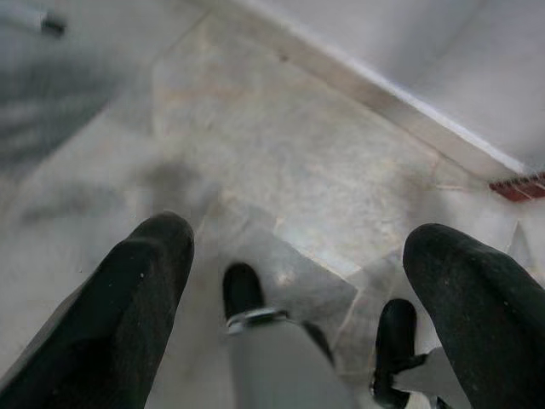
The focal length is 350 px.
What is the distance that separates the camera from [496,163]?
2.143ft

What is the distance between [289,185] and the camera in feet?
2.251

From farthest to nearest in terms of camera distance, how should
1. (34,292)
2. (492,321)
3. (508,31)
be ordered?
(34,292)
(508,31)
(492,321)

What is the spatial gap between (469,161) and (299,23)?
42.9 centimetres

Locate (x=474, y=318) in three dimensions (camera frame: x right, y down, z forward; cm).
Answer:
(4.1, 2.3, 7.1)

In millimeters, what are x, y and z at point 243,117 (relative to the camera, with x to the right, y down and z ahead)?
(-67, -173, 695)

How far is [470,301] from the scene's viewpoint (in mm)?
72

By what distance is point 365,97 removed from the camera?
69.4cm

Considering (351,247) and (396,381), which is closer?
(396,381)

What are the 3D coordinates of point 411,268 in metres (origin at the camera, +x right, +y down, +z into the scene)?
(0.039, 0.019, 0.099)

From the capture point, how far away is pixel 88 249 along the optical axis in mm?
627

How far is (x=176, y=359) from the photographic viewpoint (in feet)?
2.013

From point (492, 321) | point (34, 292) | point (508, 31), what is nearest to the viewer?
point (492, 321)

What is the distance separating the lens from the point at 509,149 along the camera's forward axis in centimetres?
62.1

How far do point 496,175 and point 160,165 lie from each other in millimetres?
659

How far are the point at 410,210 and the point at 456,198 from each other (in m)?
0.104

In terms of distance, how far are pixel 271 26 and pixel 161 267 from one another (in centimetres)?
67.9

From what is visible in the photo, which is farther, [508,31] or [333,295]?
[333,295]

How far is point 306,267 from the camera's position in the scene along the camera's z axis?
0.667 m

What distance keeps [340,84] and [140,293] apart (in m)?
0.704

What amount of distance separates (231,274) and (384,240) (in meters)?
0.307

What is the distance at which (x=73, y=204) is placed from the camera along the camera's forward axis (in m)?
0.635
